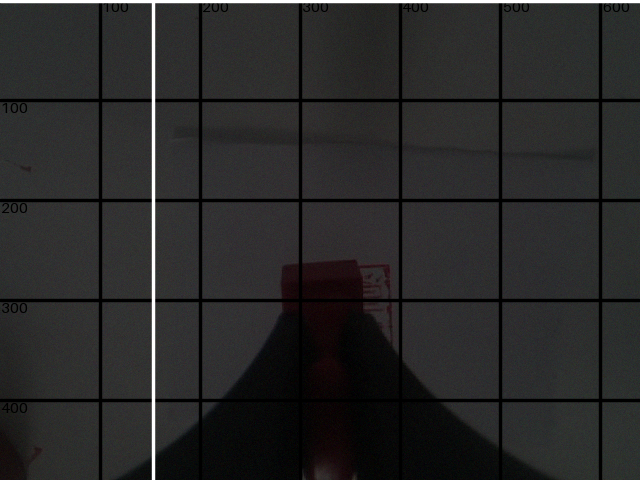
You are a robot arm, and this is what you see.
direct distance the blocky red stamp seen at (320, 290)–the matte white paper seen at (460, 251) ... 69 mm
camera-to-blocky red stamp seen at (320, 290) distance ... 116 mm
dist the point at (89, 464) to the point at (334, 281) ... 134 mm
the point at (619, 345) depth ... 167 mm
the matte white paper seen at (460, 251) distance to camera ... 166 mm
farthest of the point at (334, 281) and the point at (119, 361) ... The point at (119, 361)
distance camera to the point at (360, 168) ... 163 mm
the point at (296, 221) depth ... 166 mm
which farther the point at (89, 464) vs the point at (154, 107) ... The point at (89, 464)
